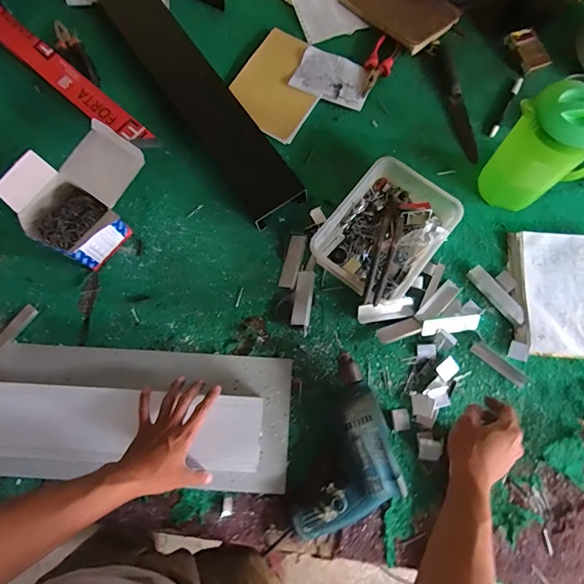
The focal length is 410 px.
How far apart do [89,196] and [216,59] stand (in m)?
0.372

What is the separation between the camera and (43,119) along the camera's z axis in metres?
0.884

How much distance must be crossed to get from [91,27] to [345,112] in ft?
1.806

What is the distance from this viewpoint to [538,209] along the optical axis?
714 mm

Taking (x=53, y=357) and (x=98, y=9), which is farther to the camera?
(x=98, y=9)

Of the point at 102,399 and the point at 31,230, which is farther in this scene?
the point at 31,230

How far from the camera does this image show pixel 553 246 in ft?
2.244

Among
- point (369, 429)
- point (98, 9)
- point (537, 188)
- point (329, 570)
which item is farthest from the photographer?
point (329, 570)

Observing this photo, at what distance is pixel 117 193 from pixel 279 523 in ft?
1.833

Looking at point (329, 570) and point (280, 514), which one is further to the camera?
point (329, 570)

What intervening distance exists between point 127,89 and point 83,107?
0.110 meters

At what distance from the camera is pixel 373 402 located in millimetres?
585

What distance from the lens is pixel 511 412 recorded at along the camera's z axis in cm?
50.8

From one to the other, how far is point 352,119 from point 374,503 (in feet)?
2.162

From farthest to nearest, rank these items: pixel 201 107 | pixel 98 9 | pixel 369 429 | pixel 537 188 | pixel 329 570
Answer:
1. pixel 329 570
2. pixel 98 9
3. pixel 201 107
4. pixel 537 188
5. pixel 369 429

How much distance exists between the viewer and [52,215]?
68.8cm

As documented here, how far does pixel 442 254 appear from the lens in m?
0.700

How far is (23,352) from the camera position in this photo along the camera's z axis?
2.173 feet

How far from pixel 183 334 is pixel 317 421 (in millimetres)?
259

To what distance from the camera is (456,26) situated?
0.822m

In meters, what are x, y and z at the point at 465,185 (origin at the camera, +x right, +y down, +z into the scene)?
(0.314, -0.193, 0.735)

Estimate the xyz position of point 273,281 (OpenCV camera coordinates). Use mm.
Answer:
(-31, -18, 692)

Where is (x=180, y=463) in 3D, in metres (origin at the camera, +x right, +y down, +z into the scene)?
(-0.143, 0.220, 0.522)
